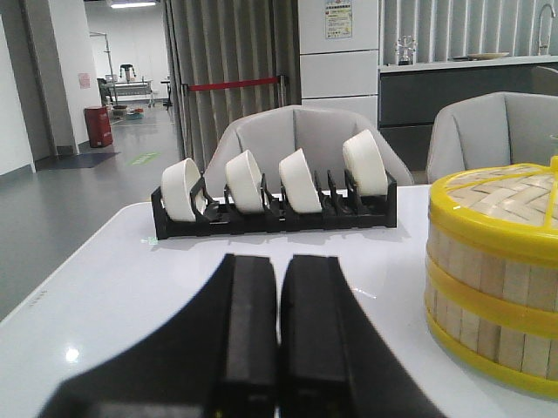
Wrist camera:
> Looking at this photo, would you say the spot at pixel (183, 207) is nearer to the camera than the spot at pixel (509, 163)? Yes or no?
yes
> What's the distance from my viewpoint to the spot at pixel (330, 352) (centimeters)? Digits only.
8.0
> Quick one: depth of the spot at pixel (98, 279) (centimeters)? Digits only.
59.1
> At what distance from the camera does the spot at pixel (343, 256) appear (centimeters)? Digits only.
61.5
